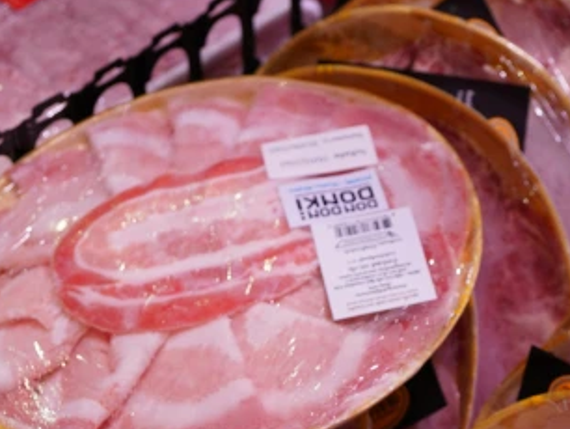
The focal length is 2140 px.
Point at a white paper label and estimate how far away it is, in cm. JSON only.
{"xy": [373, 263], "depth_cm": 96.6}
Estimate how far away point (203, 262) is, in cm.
97.9
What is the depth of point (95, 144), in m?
1.026
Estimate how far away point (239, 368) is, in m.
0.936
